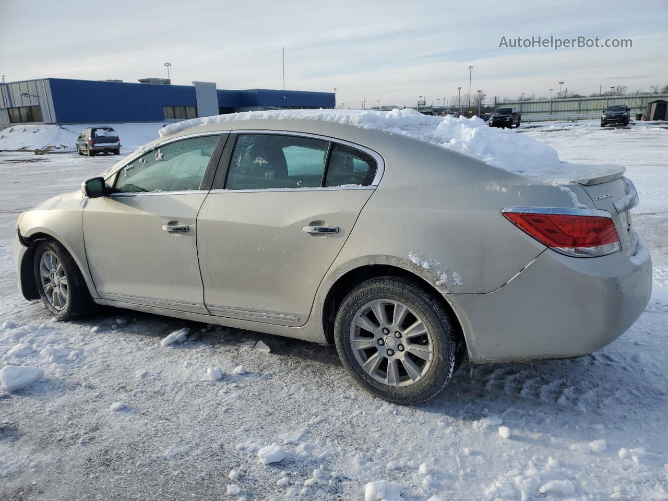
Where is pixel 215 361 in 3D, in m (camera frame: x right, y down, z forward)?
(-0.85, 0.79, 3.70)

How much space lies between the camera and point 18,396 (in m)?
3.32

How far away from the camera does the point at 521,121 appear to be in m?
57.8

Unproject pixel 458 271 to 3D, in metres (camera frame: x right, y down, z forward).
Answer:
(0.66, 0.11, 2.72)

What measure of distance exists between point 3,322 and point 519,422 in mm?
4245

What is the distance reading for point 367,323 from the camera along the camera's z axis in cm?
304

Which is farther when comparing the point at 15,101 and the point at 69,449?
the point at 15,101

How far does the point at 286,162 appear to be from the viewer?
3.43m

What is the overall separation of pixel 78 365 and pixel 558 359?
319 centimetres

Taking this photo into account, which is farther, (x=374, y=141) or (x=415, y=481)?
(x=374, y=141)

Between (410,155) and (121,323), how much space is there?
2.96m

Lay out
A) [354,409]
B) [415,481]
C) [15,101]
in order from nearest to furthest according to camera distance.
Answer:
[415,481] → [354,409] → [15,101]

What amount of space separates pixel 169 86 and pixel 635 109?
178 feet

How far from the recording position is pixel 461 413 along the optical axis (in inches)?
117

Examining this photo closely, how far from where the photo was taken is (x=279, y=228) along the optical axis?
10.6ft

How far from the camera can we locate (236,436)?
2820 mm

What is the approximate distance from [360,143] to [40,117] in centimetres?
5181

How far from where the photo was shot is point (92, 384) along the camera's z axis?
343cm

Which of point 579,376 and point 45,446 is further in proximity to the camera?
point 579,376

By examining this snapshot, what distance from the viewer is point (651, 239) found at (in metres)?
6.53

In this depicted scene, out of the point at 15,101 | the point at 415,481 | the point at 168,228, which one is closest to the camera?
the point at 415,481

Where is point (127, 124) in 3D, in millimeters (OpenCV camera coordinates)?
(-19857, -12094, 49531)

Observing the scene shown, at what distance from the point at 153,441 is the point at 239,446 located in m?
0.49
